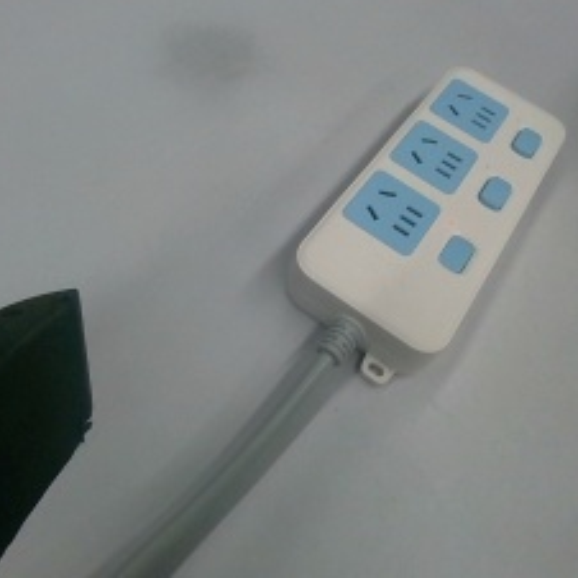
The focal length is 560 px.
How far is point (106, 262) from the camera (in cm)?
24.1
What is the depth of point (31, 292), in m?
0.230
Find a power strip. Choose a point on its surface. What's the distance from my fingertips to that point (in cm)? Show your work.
Where the fingertips would meet: pixel (354, 308), depth ≈ 11.4 cm
Power strip: pixel (400, 251), depth ≈ 23.2 cm
Forward = object depth - fingertip depth = 23.2 - 11.4 = 11.8 cm
Right of the fingertips ≈ 2.9 cm
Down from the fingertips ≈ -1.6 cm
Total distance = √(forward² + right² + down²) = √(11.8² + 2.9² + (-1.6)²) = 12.3 cm
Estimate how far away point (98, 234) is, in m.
0.248
